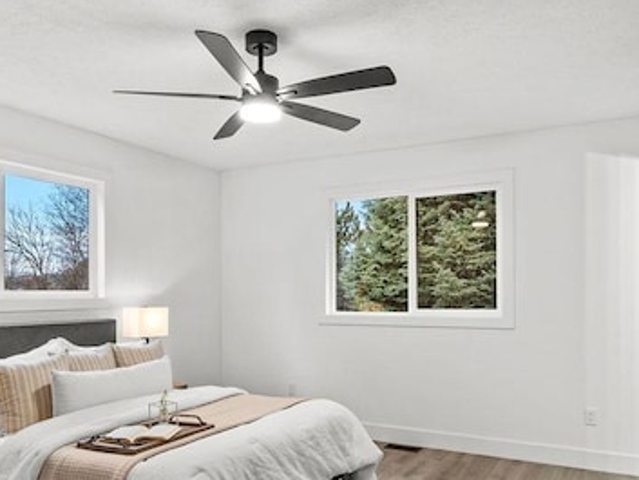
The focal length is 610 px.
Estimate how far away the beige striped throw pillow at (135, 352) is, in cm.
415.0
